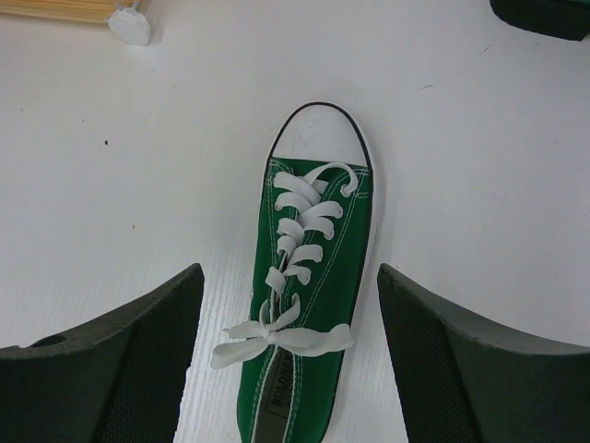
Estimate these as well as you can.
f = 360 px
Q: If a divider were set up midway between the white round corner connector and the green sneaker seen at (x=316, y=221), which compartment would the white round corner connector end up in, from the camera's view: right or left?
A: left
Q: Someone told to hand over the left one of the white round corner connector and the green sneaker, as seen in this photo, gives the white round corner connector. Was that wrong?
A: no
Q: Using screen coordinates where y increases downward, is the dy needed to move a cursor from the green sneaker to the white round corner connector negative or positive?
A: negative
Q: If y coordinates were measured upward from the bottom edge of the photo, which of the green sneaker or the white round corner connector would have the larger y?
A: the white round corner connector
